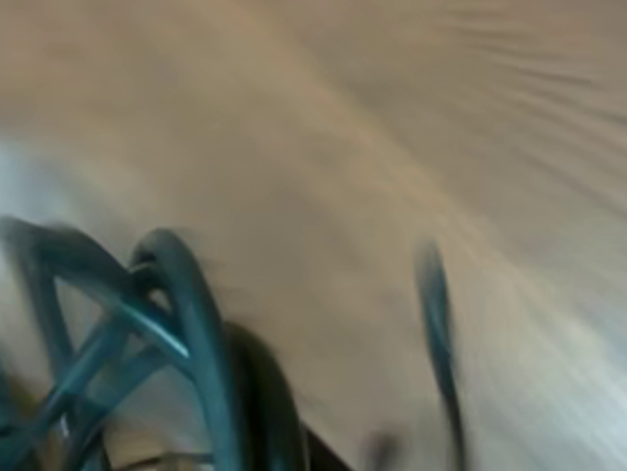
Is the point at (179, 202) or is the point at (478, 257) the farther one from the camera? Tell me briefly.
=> The point at (179, 202), I'd say.
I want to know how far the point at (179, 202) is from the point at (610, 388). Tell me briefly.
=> Somewhere around 35 cm.
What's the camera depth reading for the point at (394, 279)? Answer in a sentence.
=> I'd estimate 51 cm.
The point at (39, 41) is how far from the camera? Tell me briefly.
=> About 74 cm.
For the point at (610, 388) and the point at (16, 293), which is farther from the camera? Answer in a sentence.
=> The point at (16, 293) lies farther out.
